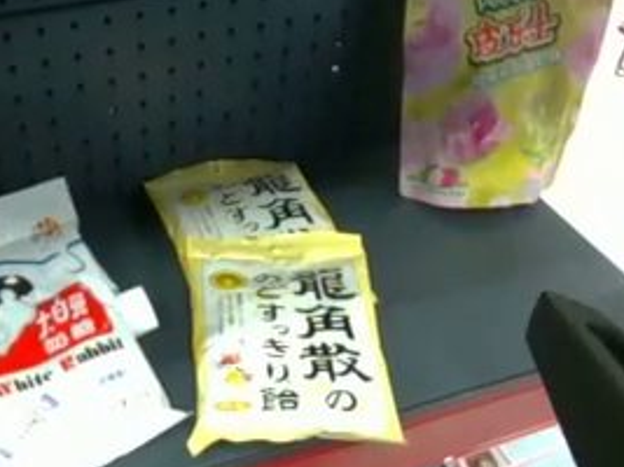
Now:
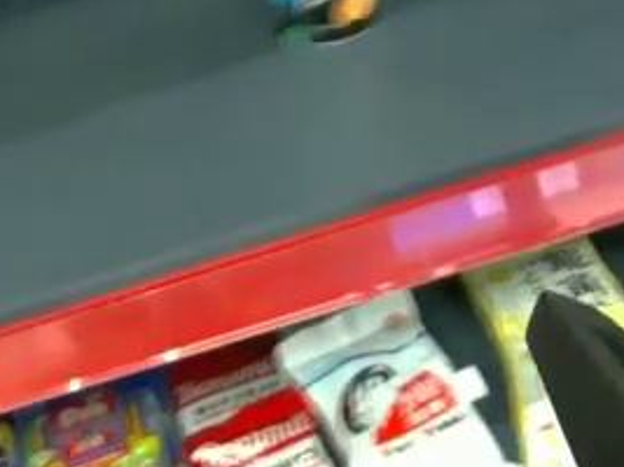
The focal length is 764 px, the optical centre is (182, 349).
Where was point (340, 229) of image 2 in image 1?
out of view
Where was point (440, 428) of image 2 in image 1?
[82, 358]
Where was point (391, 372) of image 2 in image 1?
[28, 286]
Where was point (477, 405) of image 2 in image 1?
[142, 338]
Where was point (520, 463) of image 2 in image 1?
[191, 409]
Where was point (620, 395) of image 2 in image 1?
on the gripper
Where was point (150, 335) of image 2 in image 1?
out of view
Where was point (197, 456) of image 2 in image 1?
out of view
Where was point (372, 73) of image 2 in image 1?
out of view
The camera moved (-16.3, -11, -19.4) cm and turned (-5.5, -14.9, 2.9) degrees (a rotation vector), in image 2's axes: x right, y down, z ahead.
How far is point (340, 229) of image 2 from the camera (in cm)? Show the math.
Match in image 1: out of view, so can't triangulate
Estimated depth ≈ 32.5 cm
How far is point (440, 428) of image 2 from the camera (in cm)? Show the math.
Match in image 1: (82, 358)
Lens distortion: small
Without the rotation = (82, 358) rotated by (5.5, 14.9, -2.9) degrees = (281, 284)
Disparity in x = 281 - 440 = -159 px
Pixels from centre = 281 - 182 = 99 px
Depth = (focal length · move right - pixels from centre · move ahead) / disparity = (764 · (-16.3) - 99 · (-19.4)) / (-159) = (-12453.2 - (-1920.6)) / (-159) = -10532.6 / (-159) = 66.2 cm
